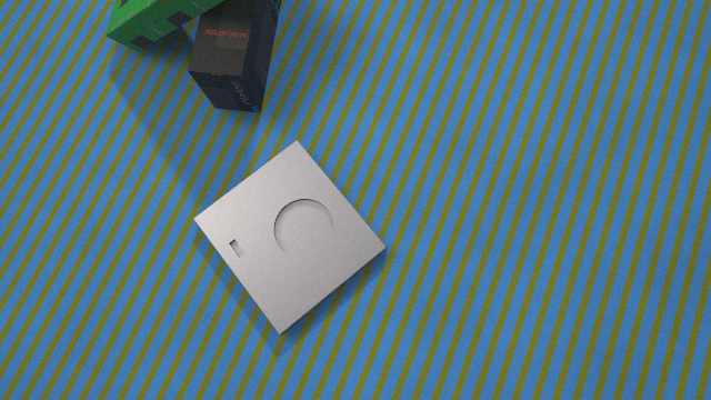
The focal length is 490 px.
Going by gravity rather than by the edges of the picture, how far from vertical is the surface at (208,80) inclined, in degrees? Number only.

0

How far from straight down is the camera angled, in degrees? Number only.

14

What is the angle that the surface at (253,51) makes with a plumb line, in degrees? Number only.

0

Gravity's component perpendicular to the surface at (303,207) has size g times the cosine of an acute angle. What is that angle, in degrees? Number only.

1

